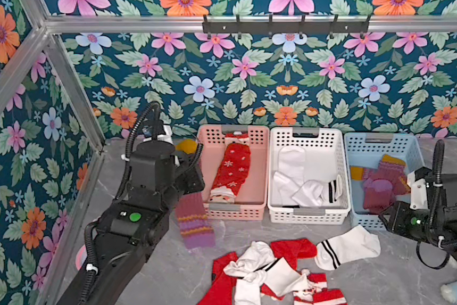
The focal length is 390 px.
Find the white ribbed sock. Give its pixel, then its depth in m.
(257, 268), 0.921 m
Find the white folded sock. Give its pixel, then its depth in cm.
(358, 243), 99.1 cm
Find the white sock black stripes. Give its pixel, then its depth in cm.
(334, 187), 107.7 cm
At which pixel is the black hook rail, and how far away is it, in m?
(301, 26), 0.932 m
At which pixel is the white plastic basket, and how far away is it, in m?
(307, 183), 1.103 m
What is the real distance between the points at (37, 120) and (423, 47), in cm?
100.0
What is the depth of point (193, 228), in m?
0.93
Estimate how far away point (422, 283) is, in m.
0.93
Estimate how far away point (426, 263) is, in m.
0.72
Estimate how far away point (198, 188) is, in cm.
70.3
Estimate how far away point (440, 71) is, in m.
1.08
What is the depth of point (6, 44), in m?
0.85
